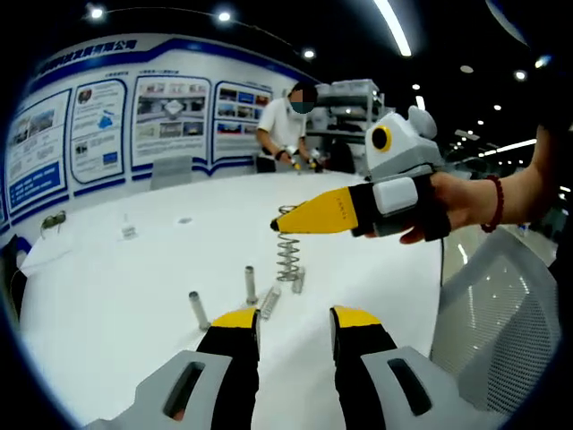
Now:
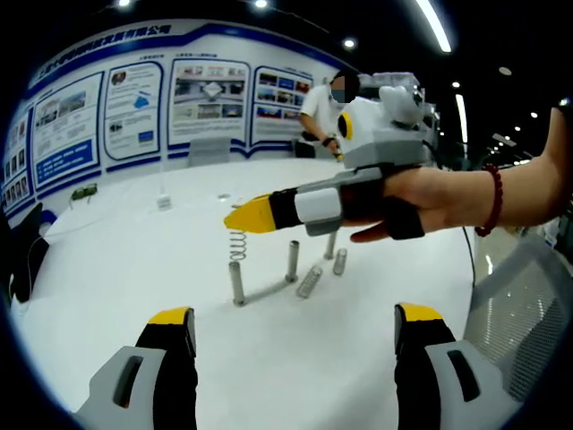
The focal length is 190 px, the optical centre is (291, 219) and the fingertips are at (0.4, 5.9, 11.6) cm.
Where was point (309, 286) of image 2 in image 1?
[269, 308]
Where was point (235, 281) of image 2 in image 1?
[196, 310]
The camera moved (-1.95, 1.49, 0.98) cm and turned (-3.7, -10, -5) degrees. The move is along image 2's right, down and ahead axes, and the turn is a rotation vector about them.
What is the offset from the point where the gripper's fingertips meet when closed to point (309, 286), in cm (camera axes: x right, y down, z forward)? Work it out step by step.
In image 1: (269, 308)
Lens distortion: too large to triangulate
Depth ≈ 22.6 cm
Right of the camera ≈ 2.2 cm
Down from the camera ≈ 8.4 cm
Offset = (right, down, depth) − fingertips = (2.2, 8.4, 22.6) − (0.4, 5.9, 11.6) = (1.8, 2.5, 11.0) cm
Between the fingers? no
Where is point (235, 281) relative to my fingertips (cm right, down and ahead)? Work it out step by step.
In image 1: (196, 310)
Lens distortion: too large to triangulate
Depth ≈ 18.0 cm
Right of the camera ≈ -5.7 cm
Down from the camera ≈ 6.3 cm
Offset = (right, down, depth) − fingertips = (-5.7, 6.3, 18.0) − (0.4, 5.9, 11.6) = (-6.1, 0.4, 6.4) cm
Between the fingers? no
